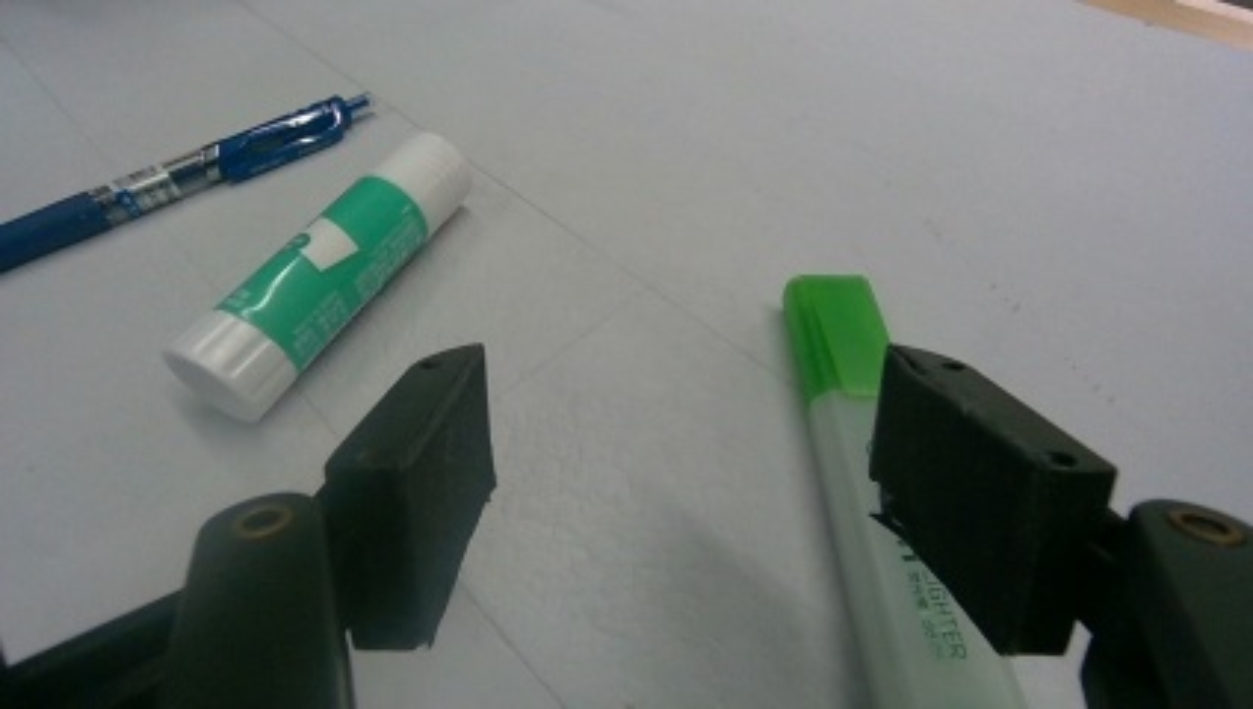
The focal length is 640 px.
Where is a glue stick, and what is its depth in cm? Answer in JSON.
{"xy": [258, 338], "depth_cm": 14.9}
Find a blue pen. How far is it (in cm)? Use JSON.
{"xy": [305, 131], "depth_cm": 22.9}
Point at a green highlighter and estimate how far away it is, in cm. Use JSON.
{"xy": [932, 666], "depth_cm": 11.3}
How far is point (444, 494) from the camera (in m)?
0.08
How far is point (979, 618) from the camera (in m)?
0.08
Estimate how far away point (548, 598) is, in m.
0.14
